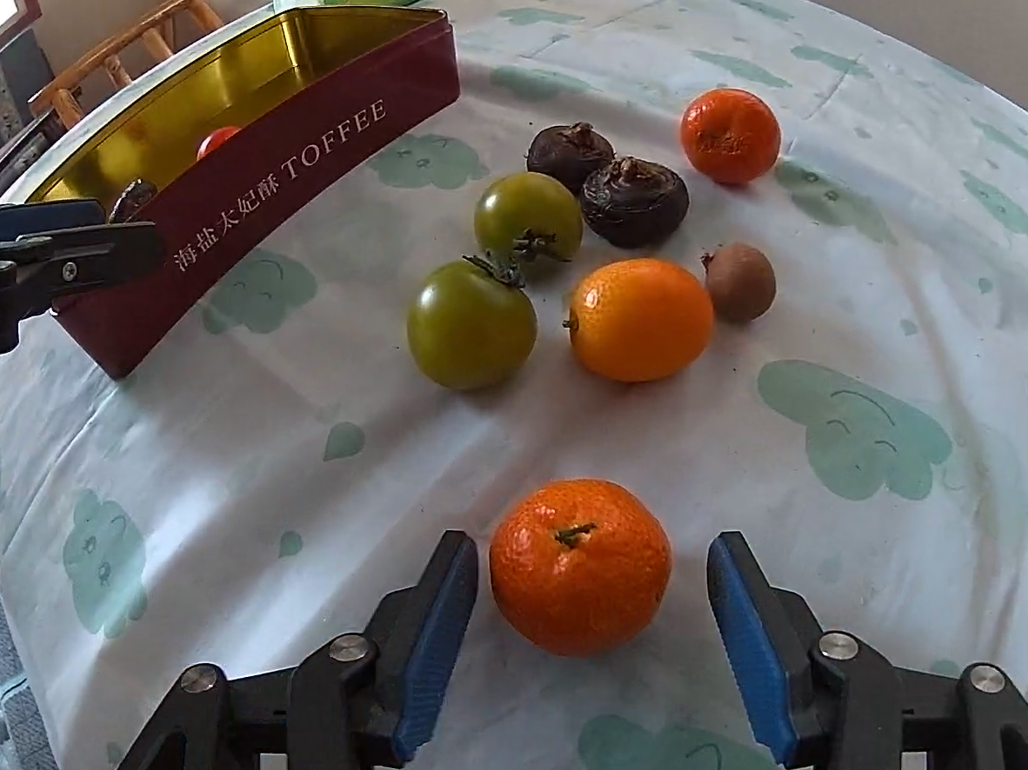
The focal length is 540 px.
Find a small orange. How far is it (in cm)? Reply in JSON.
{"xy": [577, 559], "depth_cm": 9.5}
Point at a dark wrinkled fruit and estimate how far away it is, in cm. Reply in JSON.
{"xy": [636, 202], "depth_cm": 17.6}
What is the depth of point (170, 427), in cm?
14.8
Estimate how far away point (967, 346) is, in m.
0.175
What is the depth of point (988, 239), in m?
0.206
